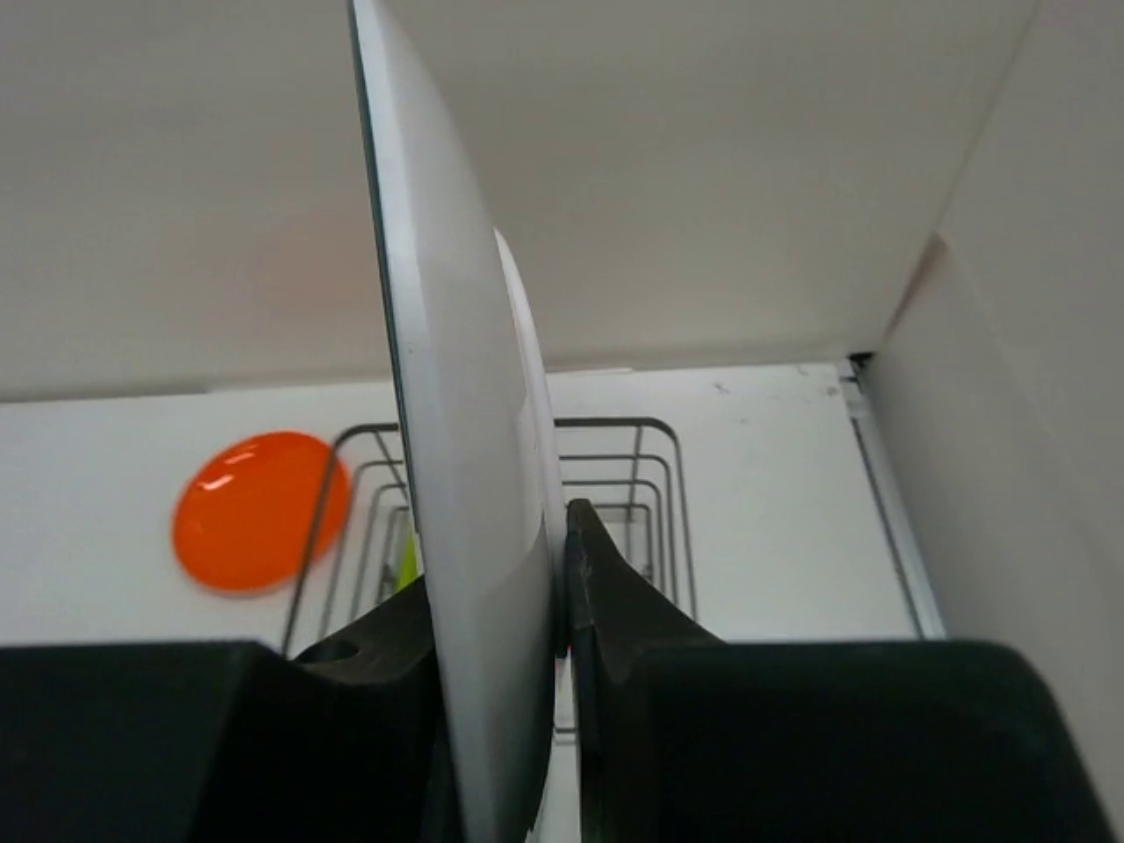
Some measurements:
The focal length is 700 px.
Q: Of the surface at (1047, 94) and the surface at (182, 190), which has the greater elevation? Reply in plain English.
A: Of the surface at (1047, 94) and the surface at (182, 190), the surface at (1047, 94) is higher.
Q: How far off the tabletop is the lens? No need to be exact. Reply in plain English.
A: The lens's height over the tabletop is 20 inches.
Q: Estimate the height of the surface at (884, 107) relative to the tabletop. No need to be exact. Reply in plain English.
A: Relative to the tabletop, the height of the surface at (884, 107) is 10 inches.
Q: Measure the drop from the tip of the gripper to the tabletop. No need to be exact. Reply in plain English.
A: The fingertips are 15 inches off the tabletop.
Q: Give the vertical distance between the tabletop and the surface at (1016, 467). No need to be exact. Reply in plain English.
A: Measured up from the tabletop, the surface at (1016, 467) is at 4 inches.
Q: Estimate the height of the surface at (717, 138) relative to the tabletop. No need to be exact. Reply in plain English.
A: Measured up from the tabletop, the surface at (717, 138) is at 9 inches.
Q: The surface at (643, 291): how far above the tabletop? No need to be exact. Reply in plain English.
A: Measured up from the tabletop, the surface at (643, 291) is at 4 inches.
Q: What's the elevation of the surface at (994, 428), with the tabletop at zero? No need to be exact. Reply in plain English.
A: The surface at (994, 428) is 4 inches above the tabletop.
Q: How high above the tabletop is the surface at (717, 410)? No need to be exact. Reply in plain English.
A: The surface at (717, 410) is 0 inches above the tabletop.
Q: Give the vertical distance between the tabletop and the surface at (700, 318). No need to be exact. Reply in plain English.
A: The surface at (700, 318) is 2 inches above the tabletop.
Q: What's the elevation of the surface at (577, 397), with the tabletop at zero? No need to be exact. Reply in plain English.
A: Relative to the tabletop, the height of the surface at (577, 397) is 0 inches.
